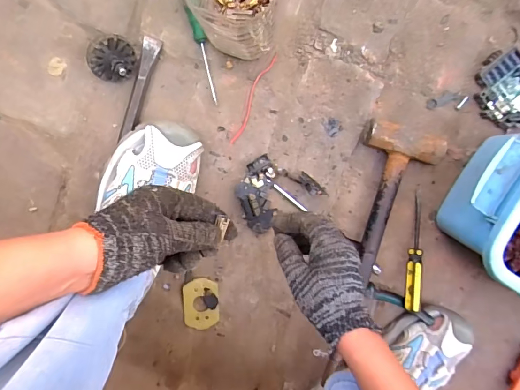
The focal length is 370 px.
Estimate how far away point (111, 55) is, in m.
0.430
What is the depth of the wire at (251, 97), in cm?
49.5
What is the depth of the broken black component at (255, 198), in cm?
50.8
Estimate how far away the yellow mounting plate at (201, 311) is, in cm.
53.0
